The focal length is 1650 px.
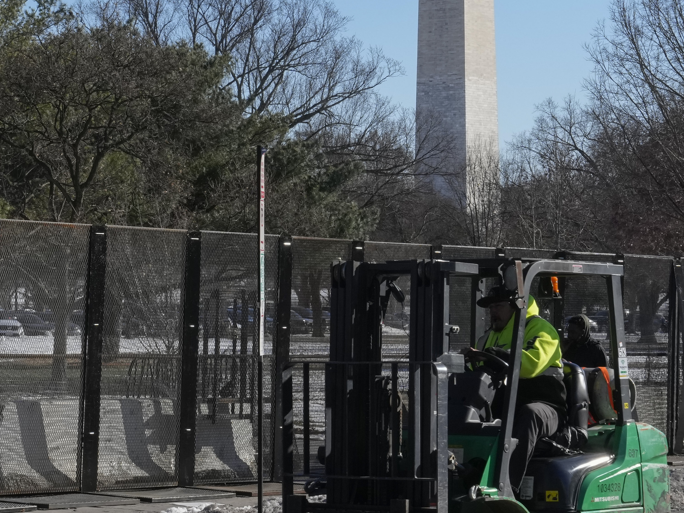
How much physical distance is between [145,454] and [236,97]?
3917 centimetres

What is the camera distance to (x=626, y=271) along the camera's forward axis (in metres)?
21.7

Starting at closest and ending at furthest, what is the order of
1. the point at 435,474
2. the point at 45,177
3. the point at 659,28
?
1. the point at 435,474
2. the point at 659,28
3. the point at 45,177

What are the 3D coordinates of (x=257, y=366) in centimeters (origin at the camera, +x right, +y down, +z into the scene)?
(-76, 98, 1483)

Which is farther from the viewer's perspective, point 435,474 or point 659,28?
point 659,28

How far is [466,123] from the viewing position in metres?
50.8

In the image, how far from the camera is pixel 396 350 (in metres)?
11.7

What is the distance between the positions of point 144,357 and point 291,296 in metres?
2.17

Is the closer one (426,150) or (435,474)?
(435,474)

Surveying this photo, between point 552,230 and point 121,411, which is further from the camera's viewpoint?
point 552,230

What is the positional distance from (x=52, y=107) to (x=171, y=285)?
23.6m

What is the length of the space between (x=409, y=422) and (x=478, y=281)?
180 centimetres

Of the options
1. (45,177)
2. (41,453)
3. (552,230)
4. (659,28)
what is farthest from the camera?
(552,230)

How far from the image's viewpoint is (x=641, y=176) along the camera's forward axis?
32.1m

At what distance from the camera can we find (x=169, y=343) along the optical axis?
16897mm

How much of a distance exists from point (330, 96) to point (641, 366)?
5083 cm

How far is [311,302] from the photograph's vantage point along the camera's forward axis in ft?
60.9

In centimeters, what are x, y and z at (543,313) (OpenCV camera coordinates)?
(169, 47, 1408)

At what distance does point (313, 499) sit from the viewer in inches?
473

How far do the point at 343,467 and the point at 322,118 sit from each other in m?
62.0

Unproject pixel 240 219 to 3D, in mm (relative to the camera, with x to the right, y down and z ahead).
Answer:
(-2683, -974, 43701)

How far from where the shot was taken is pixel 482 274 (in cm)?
994

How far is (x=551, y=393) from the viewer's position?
9.96m
